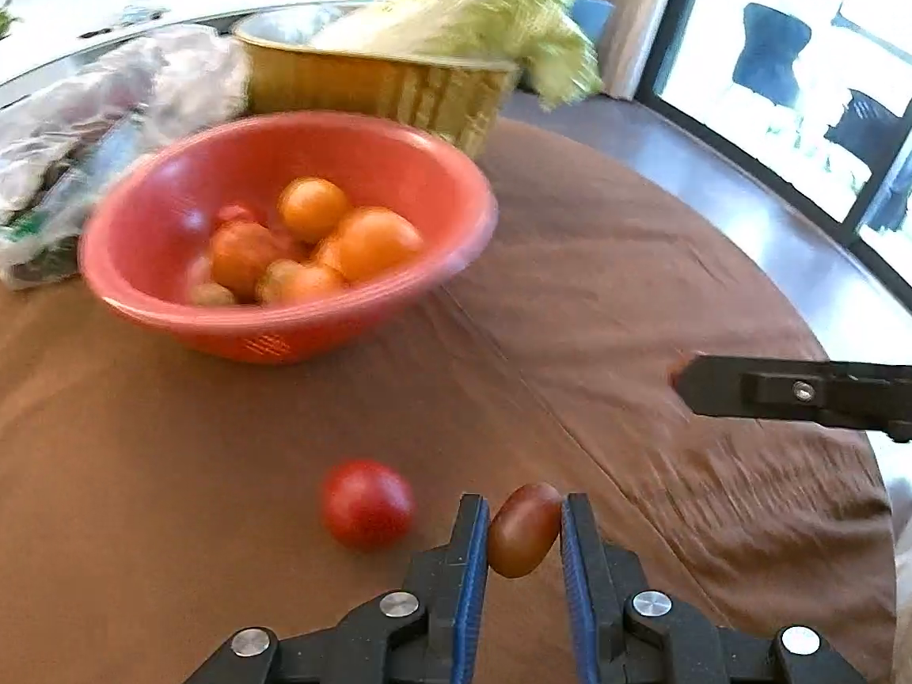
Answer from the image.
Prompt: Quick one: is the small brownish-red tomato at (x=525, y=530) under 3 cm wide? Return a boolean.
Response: True

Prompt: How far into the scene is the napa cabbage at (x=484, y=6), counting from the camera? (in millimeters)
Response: 250

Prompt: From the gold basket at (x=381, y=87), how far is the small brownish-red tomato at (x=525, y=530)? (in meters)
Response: 0.274

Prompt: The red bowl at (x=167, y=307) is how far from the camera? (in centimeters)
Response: 13.0

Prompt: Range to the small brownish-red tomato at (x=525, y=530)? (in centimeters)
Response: 11.5

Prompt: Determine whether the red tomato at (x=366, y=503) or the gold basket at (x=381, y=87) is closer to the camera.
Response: red tomato

